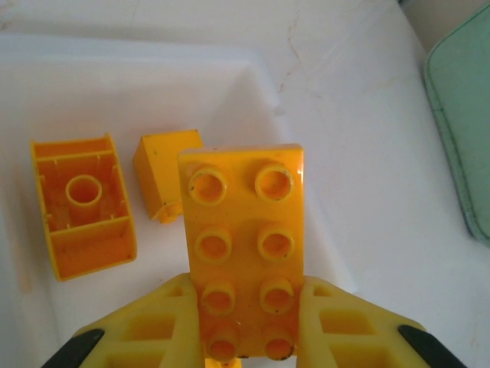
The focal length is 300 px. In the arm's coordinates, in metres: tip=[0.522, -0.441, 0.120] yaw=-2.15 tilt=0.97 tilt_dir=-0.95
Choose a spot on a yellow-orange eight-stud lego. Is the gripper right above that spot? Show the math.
Yellow-orange eight-stud lego: pixel (243, 231)
Spot straight below the gripper: (250, 295)
Error right in the picture ≈ -0.012 m
Error up in the picture ≈ 0.014 m
Picture right, in the arm's axes = (cos(yaw), sin(yaw)) = (cos(-2.15), sin(-2.15)) = (-0.547, -0.837)
Picture up, in the arm's axes = (-sin(yaw), cos(yaw)) = (0.837, -0.547)
Move = error right × picture right + error up × picture up = -0.012 × (-0.547, -0.837) + 0.014 × (0.837, -0.547) = (0.018, 0.002) m
Goal = tip + move = (0.522, -0.441) + (0.018, 0.002) = (0.540, -0.439) m
Length of the move = √(0.018² + 0.002²) = 0.018 m
Lined up (within 0.02 m)? 0.018 < 0.02, so yes
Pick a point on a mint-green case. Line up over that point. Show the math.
Mint-green case: pixel (463, 115)
Spot straight below the gripper: (250, 295)
Error right in the picture ≈ 0.289 m
Error up in the picture ≈ 0.194 m
Picture right, in the arm's axes = (cos(yaw), sin(yaw)) = (cos(-2.15), sin(-2.15)) = (-0.547, -0.837)
Picture up, in the arm's axes = (-sin(yaw), cos(yaw)) = (0.837, -0.547)
Move = error right × picture right + error up × picture up = 0.289 × (-0.547, -0.837) + 0.194 × (0.837, -0.547) = (0.004, -0.348) m
Goal = tip + move = (0.522, -0.441) + (0.004, -0.348) = (0.526, -0.789) m
Length of the move = √(0.004² + (-0.348)²) = 0.348 m
Lined up before moving (within 0.02 m)? 0.348 ≥ 0.02, so no
